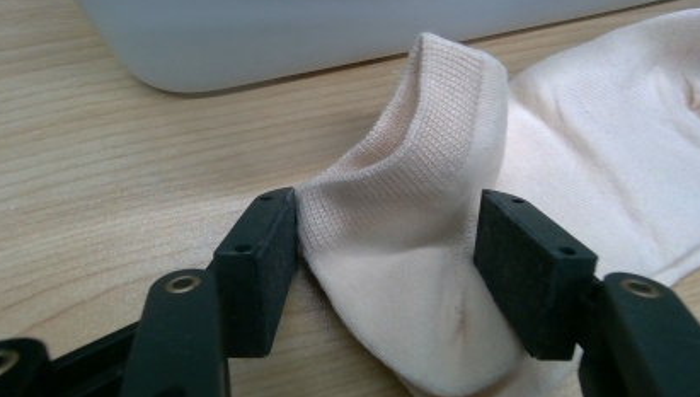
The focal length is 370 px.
The distance from the camera to the spot at pixel [350, 67] exceeds that to the spot at pixel [464, 128] by 6.4 cm.
Relative to the camera, the spot at pixel [552, 384] sits at a depth of 8.3 cm.
The range from the camera to the spot at pixel [498, 316] is 8.5 cm.
